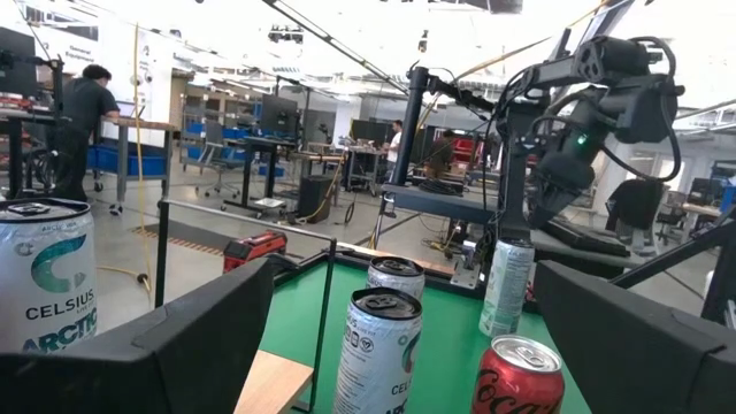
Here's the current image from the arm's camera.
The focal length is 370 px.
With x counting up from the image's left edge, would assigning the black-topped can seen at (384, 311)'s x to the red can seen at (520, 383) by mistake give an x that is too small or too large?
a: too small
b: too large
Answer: a
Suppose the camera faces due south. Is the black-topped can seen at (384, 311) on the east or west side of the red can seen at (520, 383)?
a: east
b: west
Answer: a
